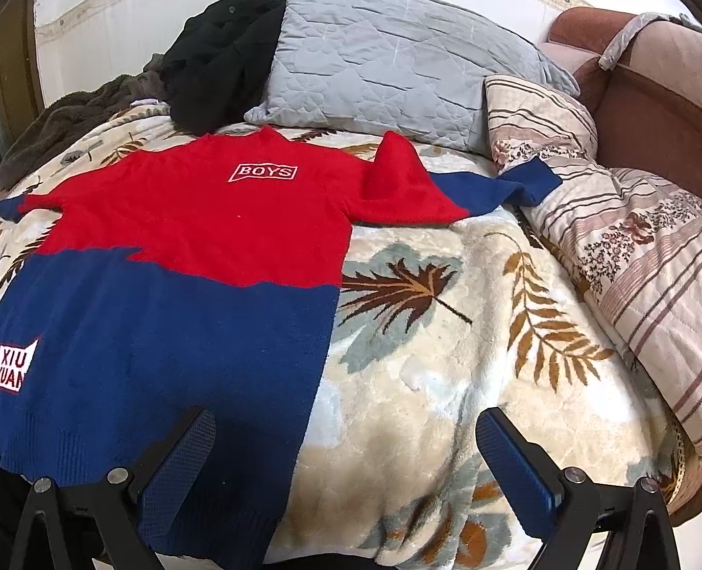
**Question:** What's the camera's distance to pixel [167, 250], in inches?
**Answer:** 9.9 inches.

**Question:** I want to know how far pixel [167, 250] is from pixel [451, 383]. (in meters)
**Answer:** 0.259 meters.

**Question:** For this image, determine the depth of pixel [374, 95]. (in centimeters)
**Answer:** 49.2 centimeters.

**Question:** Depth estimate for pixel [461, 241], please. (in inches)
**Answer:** 12.5 inches.

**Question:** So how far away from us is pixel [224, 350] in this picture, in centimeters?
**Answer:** 18.6 centimeters.

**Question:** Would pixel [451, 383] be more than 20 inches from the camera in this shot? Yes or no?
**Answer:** No.

